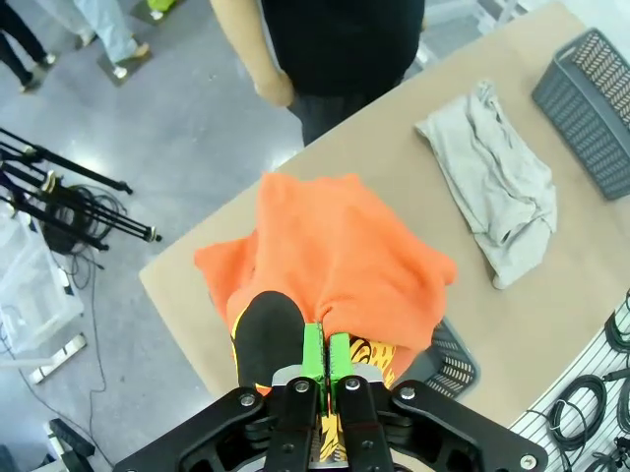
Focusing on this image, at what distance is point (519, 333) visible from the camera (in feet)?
1.670

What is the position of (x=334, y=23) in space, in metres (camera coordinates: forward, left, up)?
(0.537, -0.032, 0.369)

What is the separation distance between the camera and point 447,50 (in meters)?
1.584

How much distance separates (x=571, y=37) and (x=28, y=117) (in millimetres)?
2818

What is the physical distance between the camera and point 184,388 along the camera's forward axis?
4.527 ft

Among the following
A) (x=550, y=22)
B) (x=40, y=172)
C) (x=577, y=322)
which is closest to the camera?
(x=577, y=322)

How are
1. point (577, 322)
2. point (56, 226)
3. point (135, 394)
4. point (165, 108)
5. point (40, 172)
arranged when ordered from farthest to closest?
point (165, 108), point (135, 394), point (56, 226), point (40, 172), point (577, 322)

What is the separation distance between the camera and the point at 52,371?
55.14 inches

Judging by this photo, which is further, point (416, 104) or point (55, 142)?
point (55, 142)

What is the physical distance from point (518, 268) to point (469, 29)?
1.712 meters

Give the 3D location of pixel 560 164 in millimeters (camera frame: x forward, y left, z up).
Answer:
(557, -467, 139)

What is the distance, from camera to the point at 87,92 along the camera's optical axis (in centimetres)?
170.4

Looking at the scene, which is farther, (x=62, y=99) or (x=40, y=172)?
(x=62, y=99)

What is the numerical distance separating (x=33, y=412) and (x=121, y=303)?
3.273 ft

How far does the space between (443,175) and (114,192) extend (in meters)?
1.565

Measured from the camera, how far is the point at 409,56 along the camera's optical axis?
70.4 cm

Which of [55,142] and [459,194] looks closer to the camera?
[459,194]

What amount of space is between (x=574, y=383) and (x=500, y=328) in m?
0.342

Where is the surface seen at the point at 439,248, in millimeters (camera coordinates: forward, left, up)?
(544, -197, -17)

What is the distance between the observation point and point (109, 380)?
1398mm

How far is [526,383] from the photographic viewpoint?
1.614 feet

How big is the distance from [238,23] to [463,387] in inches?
26.65

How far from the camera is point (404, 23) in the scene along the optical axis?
22.79 inches
